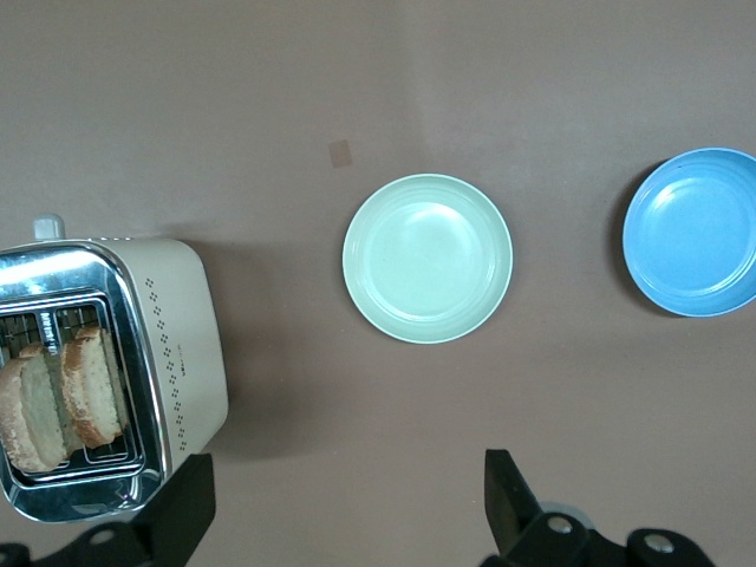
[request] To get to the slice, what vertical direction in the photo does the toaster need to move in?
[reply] down
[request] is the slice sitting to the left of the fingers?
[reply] yes
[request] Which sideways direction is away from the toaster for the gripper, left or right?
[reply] right
